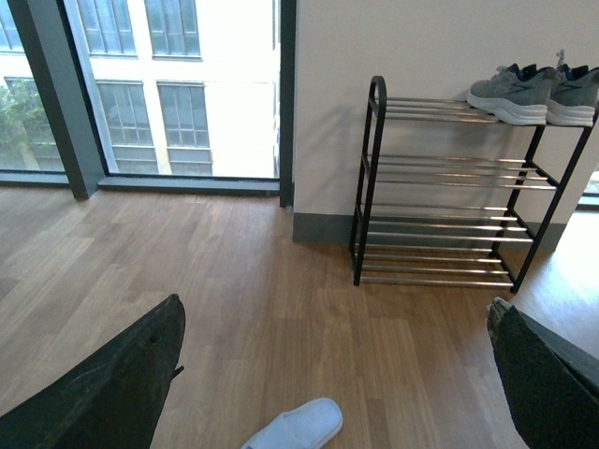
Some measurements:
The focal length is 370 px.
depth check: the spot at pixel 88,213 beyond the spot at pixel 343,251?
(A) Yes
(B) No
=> A
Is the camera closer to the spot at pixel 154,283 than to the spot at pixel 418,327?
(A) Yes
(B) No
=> B
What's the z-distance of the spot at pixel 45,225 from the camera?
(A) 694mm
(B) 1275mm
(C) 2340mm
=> B
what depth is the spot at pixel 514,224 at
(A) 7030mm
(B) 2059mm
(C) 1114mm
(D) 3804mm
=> C
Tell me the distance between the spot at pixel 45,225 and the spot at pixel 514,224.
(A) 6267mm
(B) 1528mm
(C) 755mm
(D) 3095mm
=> B
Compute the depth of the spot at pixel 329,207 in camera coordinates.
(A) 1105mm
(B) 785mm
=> A
